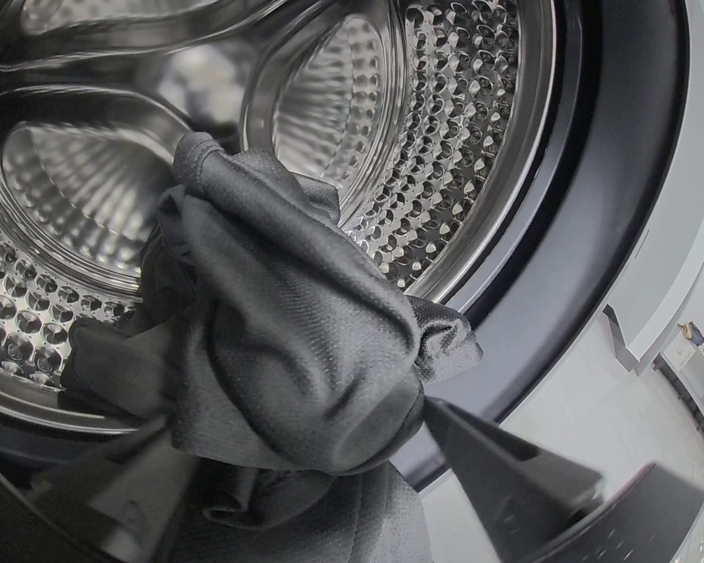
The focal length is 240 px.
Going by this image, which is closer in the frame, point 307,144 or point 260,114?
point 260,114

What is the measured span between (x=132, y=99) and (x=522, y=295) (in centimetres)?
31.8

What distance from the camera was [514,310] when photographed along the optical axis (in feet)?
0.420

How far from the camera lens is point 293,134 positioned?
0.236 m

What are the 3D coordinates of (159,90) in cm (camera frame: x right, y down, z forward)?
(-15.2, -16.1, 12.7)

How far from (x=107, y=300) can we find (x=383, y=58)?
455mm

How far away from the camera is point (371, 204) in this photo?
33.5cm

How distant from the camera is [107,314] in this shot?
0.181m

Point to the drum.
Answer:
[84,172]

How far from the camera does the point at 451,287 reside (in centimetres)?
15.3

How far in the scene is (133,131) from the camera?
13.5 centimetres

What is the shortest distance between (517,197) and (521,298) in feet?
0.188

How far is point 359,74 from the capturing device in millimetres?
253

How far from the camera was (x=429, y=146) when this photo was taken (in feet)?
0.875

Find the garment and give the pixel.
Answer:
(287, 321)

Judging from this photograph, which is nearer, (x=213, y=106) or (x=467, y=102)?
(x=213, y=106)

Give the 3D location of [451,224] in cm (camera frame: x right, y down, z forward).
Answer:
(10.8, -6.0, 25.2)

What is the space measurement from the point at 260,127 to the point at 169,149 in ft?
0.290
